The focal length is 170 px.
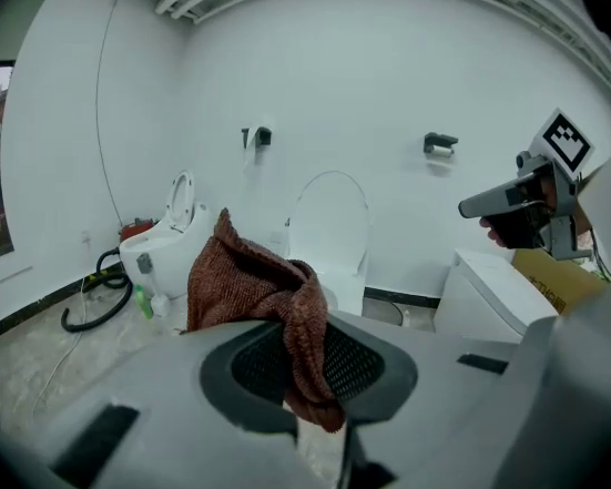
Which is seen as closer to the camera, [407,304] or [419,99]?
[419,99]

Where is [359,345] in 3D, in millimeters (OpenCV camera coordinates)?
(25, 48, 71)

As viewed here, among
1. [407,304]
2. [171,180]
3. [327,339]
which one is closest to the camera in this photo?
[327,339]

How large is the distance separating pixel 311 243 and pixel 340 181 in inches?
12.08

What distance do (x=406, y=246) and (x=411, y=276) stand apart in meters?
0.231

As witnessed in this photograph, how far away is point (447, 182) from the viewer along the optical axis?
77.8 centimetres

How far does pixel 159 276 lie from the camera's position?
801 mm

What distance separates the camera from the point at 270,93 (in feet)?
2.870

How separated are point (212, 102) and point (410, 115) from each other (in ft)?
4.900

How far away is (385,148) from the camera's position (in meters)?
0.825

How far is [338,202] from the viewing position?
0.700 m

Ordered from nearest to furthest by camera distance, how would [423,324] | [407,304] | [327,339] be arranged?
1. [327,339]
2. [423,324]
3. [407,304]

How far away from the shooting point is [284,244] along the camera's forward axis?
1243 millimetres

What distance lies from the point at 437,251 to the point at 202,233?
1.548 metres

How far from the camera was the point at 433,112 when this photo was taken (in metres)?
0.657

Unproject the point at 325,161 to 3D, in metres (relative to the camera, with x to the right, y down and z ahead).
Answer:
(0.126, -0.513, 0.953)

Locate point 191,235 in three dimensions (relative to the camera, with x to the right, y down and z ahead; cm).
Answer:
(-71.8, -4.5, 92.9)

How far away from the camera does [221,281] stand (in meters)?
0.077

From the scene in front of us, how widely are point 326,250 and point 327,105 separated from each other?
874 millimetres

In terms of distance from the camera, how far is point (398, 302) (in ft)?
3.688

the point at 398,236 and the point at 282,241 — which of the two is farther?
the point at 282,241

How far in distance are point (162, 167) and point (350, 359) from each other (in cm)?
195.9
